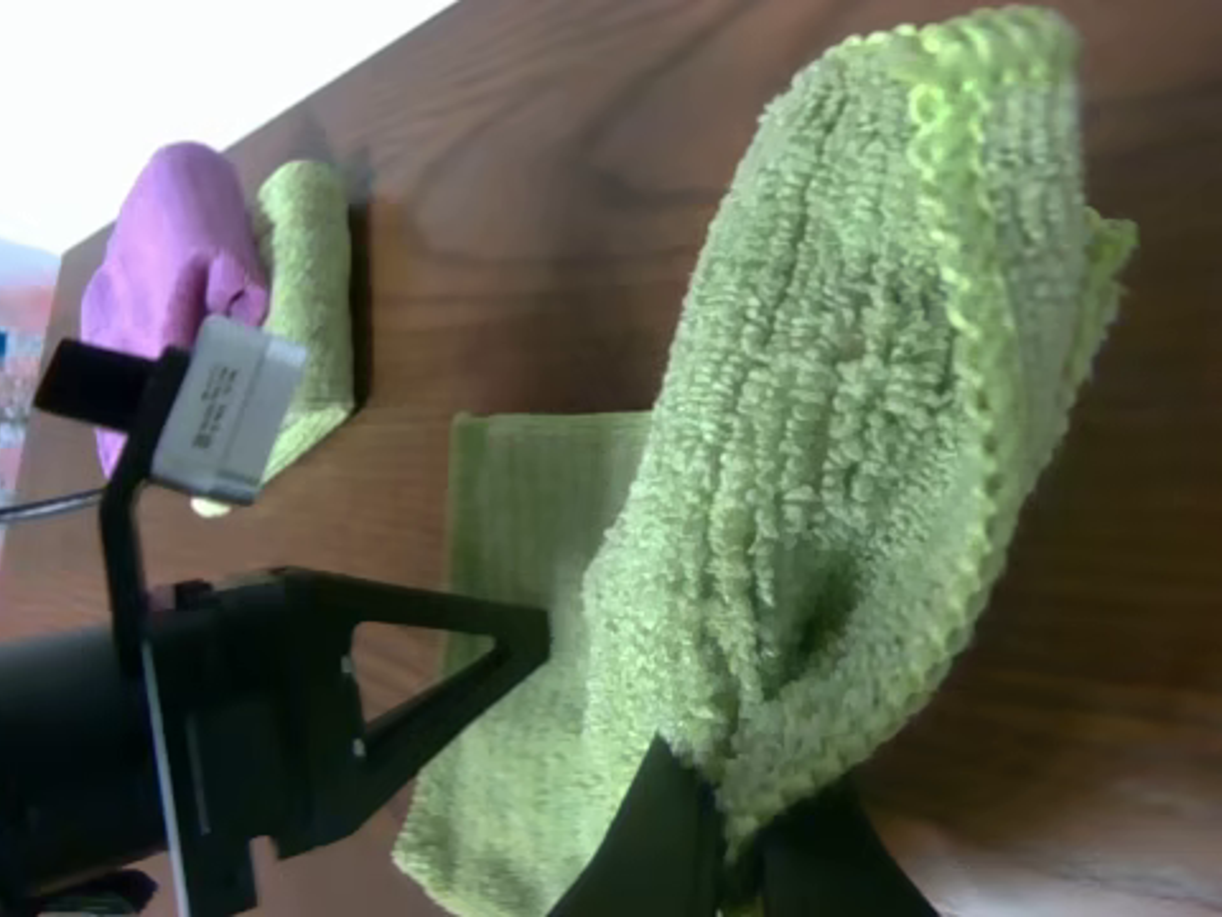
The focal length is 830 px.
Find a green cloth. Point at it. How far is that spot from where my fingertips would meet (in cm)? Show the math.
Where the fingertips would meet: pixel (723, 758), depth ≈ 9.5 cm
Green cloth: pixel (301, 215), depth ≈ 36.5 cm
Forward = object depth − fingertip depth = 36.5 − 9.5 = 27.0 cm
Right of the fingertips ≈ -18.8 cm
Down from the fingertips ≈ -14.1 cm
Distance = √(forward² + right² + down²) = √(27.0² + (-18.8)² + (-14.1)²) = 35.8 cm
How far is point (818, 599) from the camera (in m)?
0.096
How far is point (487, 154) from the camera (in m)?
0.327
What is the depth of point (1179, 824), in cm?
14.9
